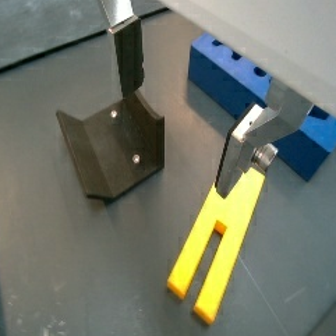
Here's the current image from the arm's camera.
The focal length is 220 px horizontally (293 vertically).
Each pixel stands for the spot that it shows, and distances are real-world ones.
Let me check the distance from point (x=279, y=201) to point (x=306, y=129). ~7.6 cm
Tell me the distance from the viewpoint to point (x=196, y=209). ~27.9 cm
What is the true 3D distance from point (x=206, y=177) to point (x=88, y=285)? ~17.8 cm
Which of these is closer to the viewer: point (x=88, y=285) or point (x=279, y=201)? point (x=88, y=285)
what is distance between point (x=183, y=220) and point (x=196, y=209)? ~2.0 cm
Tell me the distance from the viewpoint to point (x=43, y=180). ~29.2 cm
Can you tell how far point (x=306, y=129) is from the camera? ~27.7 cm
